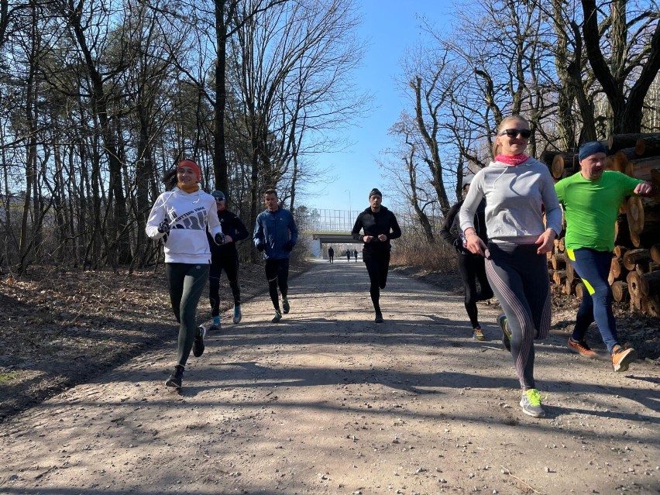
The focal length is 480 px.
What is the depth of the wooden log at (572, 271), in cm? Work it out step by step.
Opposite edges: (568, 259), (575, 279)
Physical span ≈ 35.9 cm
Apparent span = √((575 - 568)² + (279 - 259)²) = 21 px
Distance = focal length · physical span / apparent span = 480 · 35.9 / 21 = 820.6 cm
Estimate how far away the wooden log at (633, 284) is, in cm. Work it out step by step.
Opposite edges: (632, 270), (634, 297)
Physical span ≈ 36.7 cm
Apparent span = √((634 - 632)² + (297 - 270)²) = 27 px
Distance = focal length · physical span / apparent span = 480 · 36.7 / 27 = 652.4 cm
